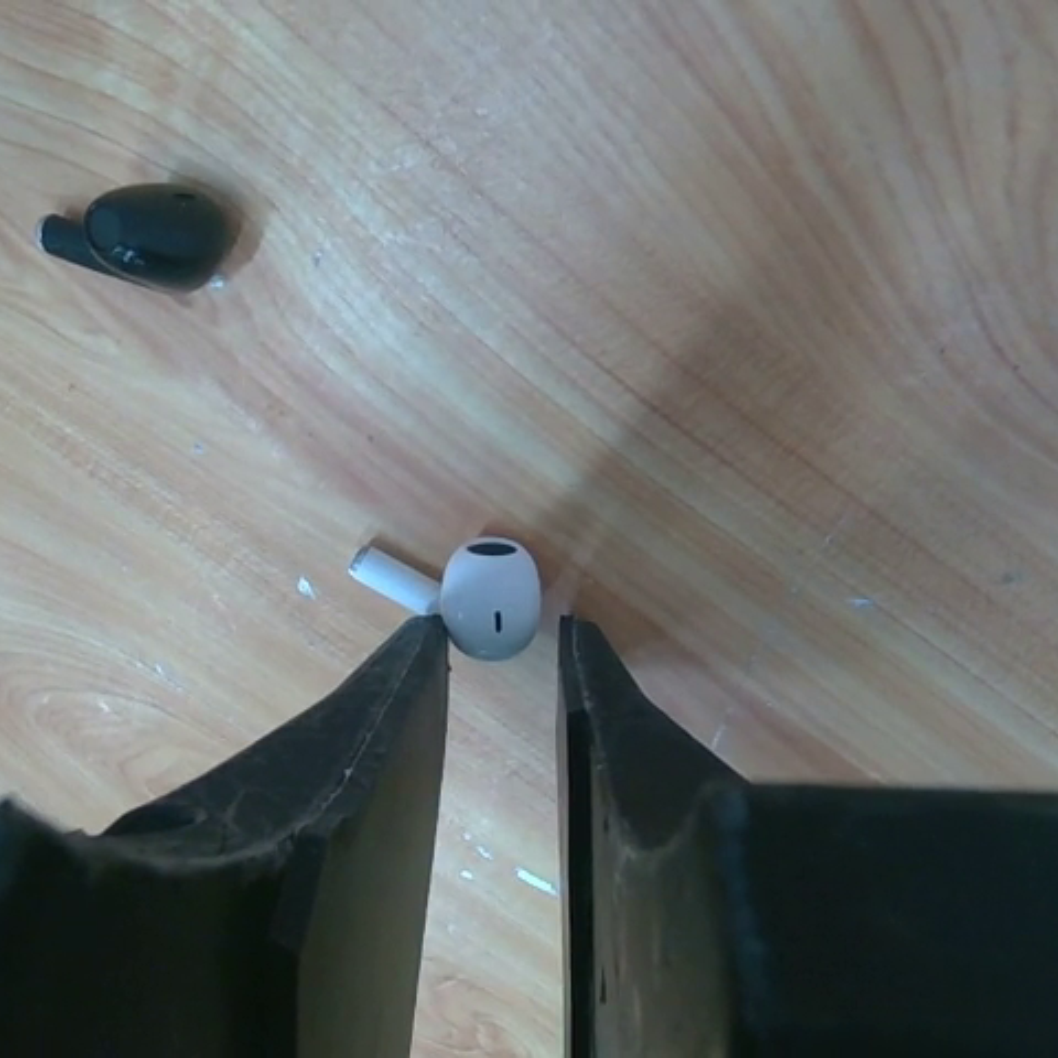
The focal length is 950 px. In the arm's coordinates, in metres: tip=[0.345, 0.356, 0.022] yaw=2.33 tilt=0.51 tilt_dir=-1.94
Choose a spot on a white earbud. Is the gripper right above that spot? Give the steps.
White earbud: at (492, 598)
Where the gripper would land: (490, 638)
Offset right in the picture ≈ 0.001 m
Offset up in the picture ≈ 0.009 m
Picture right, in the arm's axes = (cos(yaw), sin(yaw)) = (cos(2.33), sin(2.33)) = (-0.688, 0.725)
Picture up, in the arm's axes = (-sin(yaw), cos(yaw)) = (-0.725, -0.688)
Move = offset right × picture right + offset up × picture up = 0.001 × (-0.688, 0.725) + 0.009 × (-0.725, -0.688) = (-0.007, -0.005) m
New position = tip + move = (0.345, 0.356) + (-0.007, -0.005) = (0.338, 0.351) m
Length of the move = √((-0.007)² + (-0.005)²) = 0.009 m
Lined up (within 0.02 m)? 0.009 < 0.02, so yes
